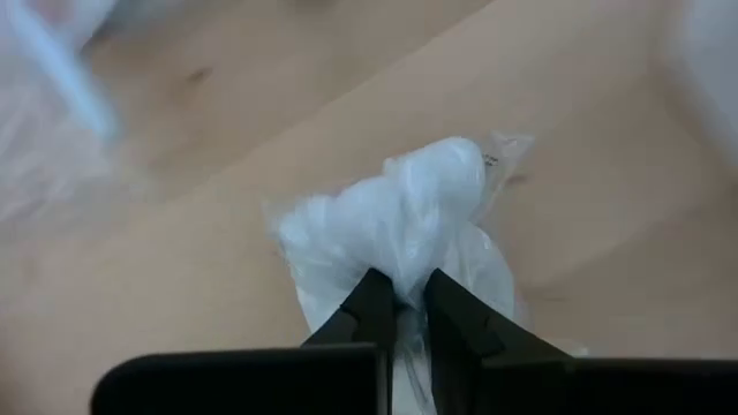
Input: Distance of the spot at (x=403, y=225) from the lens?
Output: 107 mm
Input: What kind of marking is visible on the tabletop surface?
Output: Wood grain with darker spots
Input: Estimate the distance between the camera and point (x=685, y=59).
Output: 119 mm
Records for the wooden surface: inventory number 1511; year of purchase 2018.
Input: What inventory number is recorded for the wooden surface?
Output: The inventory number recorded for the wooden surface is 1511.
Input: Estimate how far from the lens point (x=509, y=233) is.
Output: 129 mm
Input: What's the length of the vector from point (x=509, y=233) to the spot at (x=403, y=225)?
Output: 45 mm
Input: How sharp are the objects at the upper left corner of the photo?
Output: Blurry and out of focus
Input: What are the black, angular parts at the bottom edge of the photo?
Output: They are the jaws of a gripper.
